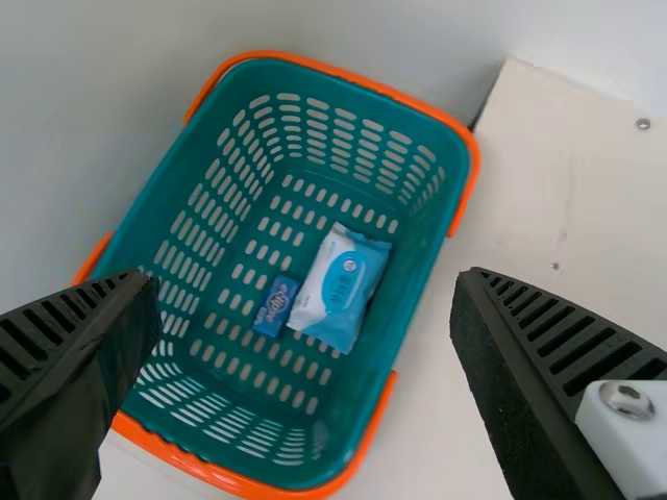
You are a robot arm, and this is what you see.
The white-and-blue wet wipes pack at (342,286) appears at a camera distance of 49.0 centimetres.
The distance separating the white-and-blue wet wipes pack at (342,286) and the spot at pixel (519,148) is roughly 25.3 centimetres.
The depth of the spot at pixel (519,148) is 44.4 centimetres.
